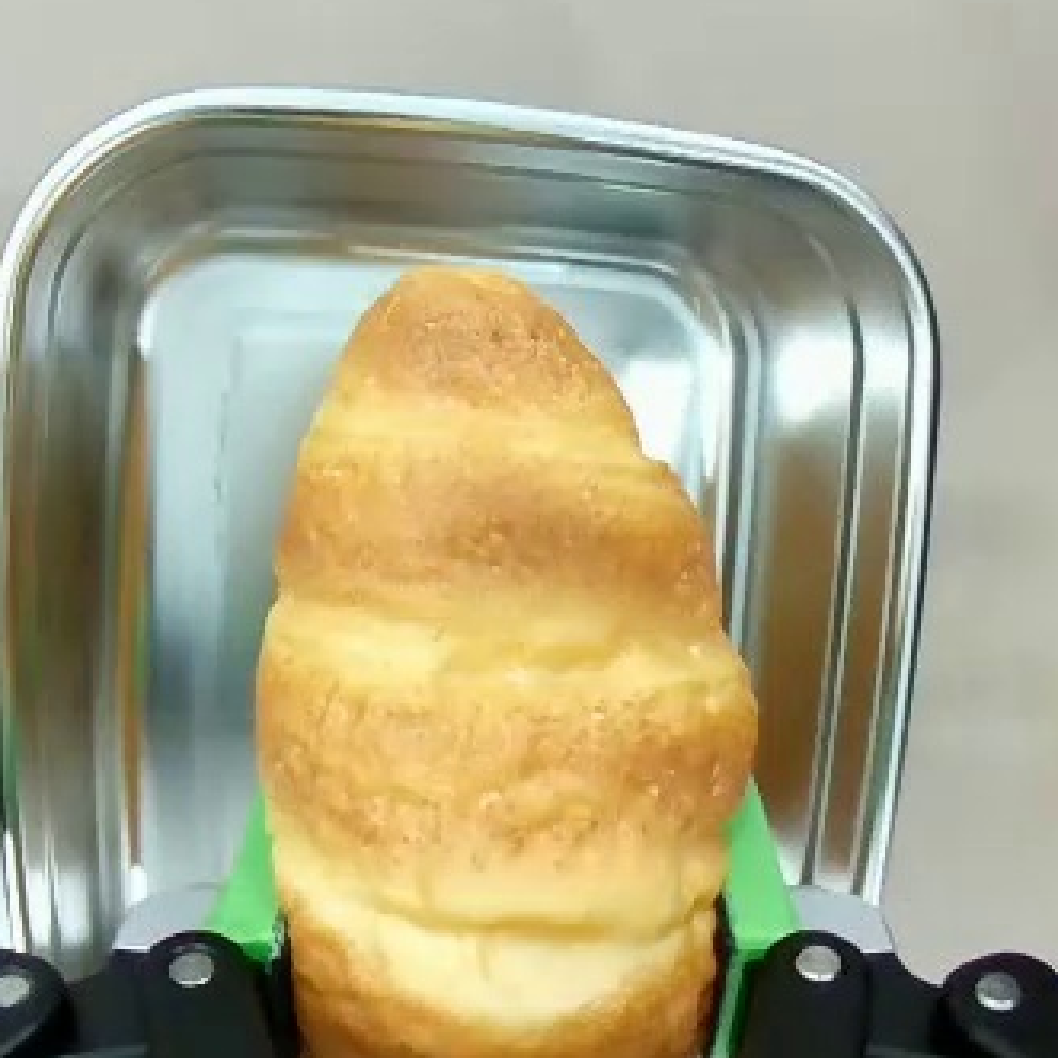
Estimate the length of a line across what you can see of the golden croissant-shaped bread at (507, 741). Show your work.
Physical span ≈ 4.9 cm
Edge pixels: (257, 741), (755, 741)
Apparent span = 755 - 257 = 498 px
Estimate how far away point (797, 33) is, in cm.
20.3
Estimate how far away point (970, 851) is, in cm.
22.8
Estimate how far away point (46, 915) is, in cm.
14.7
